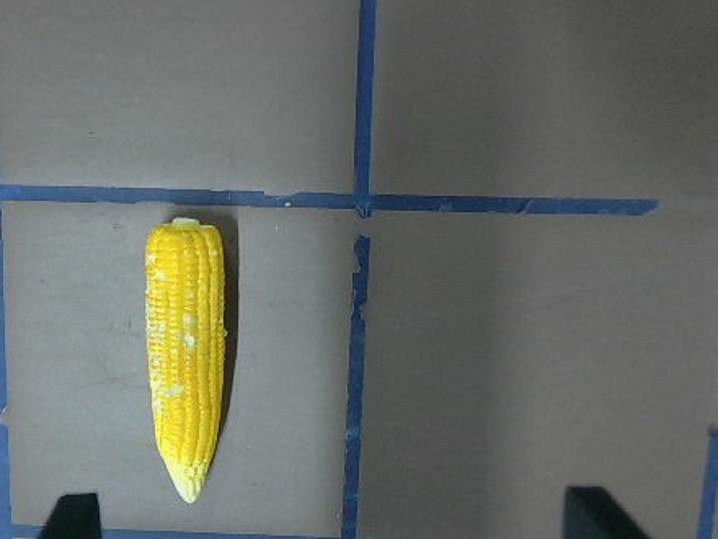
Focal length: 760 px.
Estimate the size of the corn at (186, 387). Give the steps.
Real size ≈ 18.4 cm
Edge pixels: (182, 217), (189, 502)
Apparent size = sqrt((189 - 182)^2 + (502 - 217)^2) = 285 px
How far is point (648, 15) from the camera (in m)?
0.452
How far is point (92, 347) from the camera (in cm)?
50.1
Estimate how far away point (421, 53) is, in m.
0.461
